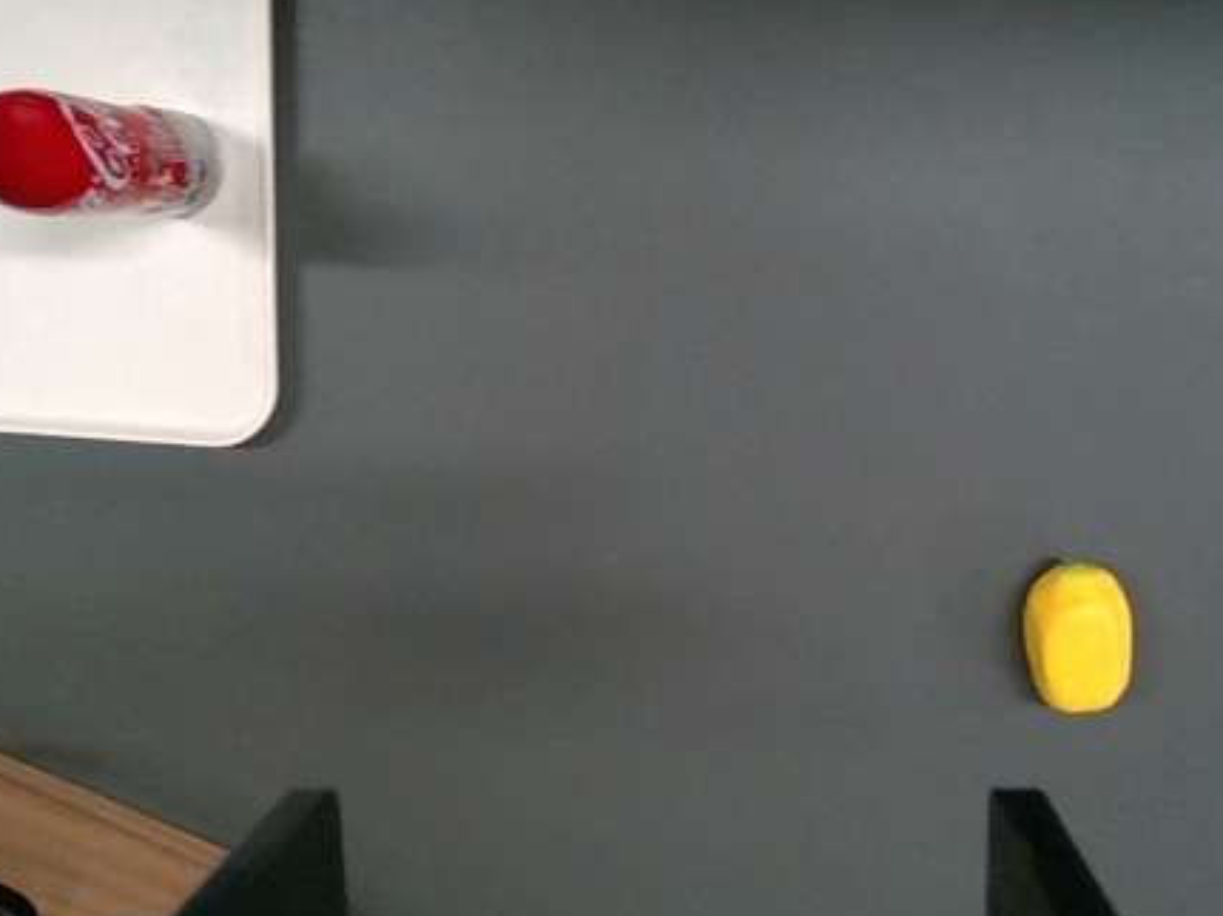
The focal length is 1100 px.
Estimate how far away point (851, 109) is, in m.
0.538
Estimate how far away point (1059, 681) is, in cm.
55.1
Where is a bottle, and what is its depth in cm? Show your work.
Position in the image: (35, 149)
Endpoints: (34, 92), (34, 211)
Apparent size = 211 − 92 = 119 px
True size ≈ 4.7 cm
Depth = focal length × true size ÷ apparent size = 1100 × 4.7 ÷ 119 = 43.4 cm
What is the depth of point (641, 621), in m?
0.594
